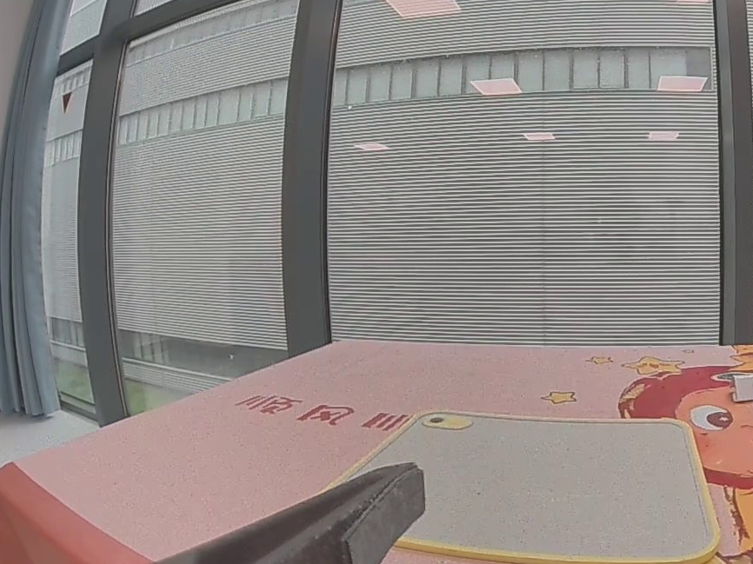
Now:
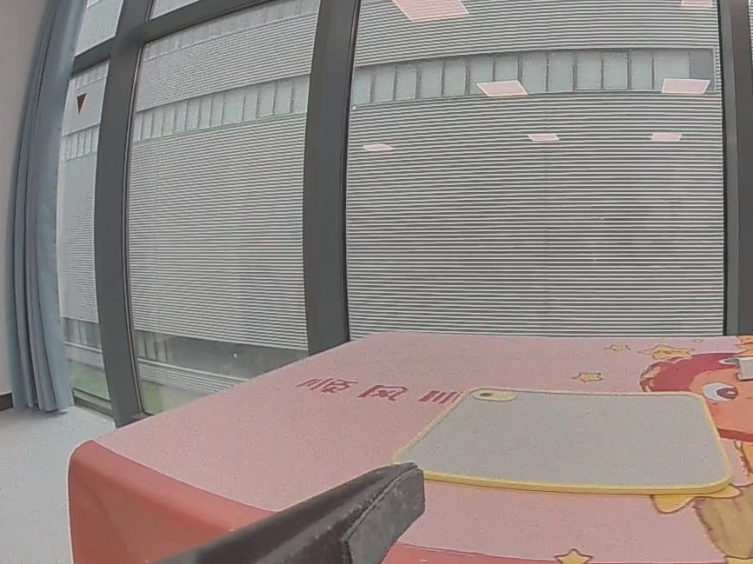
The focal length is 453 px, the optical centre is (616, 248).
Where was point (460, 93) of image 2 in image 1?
[454, 92]
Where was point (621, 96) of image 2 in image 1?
[616, 93]
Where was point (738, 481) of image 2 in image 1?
[727, 550]
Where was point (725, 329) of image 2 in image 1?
[721, 337]
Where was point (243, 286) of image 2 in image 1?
[225, 290]
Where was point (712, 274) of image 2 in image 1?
[708, 275]
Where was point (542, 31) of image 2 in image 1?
[530, 25]
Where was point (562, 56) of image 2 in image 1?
[557, 54]
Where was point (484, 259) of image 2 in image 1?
[469, 262]
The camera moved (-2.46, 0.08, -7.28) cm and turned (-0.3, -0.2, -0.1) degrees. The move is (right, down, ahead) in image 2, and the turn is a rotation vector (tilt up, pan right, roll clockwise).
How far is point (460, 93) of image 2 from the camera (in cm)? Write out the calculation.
Same point in image 1: (454, 92)
Lens distortion: too large to triangulate
Depth ~ 153.5 cm
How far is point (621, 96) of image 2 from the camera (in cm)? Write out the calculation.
Same point in image 1: (616, 93)
Lens distortion: small
Without the rotation = (616, 93) rotated by (0.3, 0.2, 0.1) degrees = (618, 90)
Shift in y = 90 - 96 = -6 px, too small to triangulate
Depth ~ 152.1 cm
